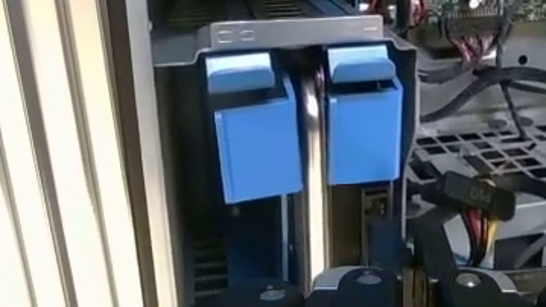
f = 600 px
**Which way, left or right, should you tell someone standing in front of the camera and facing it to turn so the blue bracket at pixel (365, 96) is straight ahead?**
left

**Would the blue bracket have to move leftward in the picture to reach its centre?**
yes

